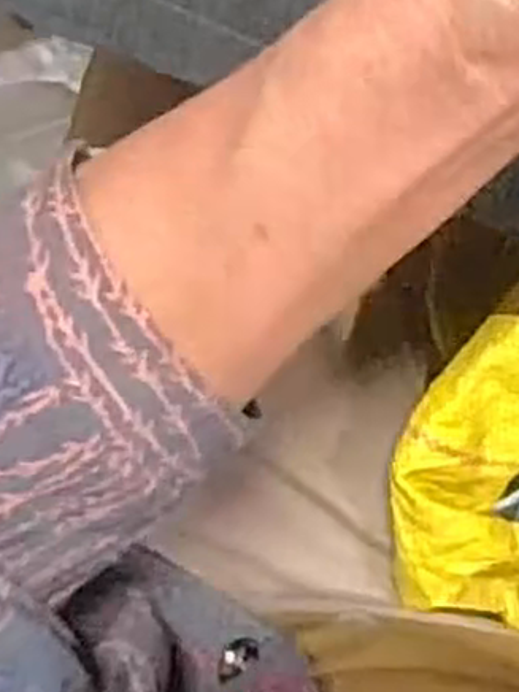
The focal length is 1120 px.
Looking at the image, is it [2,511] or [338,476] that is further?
[338,476]

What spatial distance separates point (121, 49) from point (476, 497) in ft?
0.661

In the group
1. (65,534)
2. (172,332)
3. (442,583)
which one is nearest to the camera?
(172,332)

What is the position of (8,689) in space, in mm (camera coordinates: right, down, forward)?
(-53, 72, 258)

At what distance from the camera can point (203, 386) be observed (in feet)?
0.800

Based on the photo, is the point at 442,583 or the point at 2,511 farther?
the point at 442,583

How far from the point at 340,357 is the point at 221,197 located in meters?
0.181

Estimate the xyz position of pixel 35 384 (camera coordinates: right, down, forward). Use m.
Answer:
(-0.045, 0.007, 0.231)

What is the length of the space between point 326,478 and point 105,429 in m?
0.167

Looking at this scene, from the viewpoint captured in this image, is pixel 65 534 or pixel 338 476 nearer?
pixel 65 534

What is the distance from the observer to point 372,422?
40.4 centimetres

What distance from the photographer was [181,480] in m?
0.268

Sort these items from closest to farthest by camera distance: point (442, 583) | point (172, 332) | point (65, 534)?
point (172, 332) → point (65, 534) → point (442, 583)

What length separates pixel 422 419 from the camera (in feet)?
1.216

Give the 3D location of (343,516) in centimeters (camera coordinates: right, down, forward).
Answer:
(2.9, 5.7, 39.4)

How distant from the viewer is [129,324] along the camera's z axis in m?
0.230

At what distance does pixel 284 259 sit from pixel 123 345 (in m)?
0.037

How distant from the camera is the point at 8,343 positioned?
0.754 ft

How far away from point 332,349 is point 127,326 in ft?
0.560

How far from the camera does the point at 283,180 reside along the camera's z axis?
21.7 centimetres

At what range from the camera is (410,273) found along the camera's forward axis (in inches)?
15.80

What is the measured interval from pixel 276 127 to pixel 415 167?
0.029 meters

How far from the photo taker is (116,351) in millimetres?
232
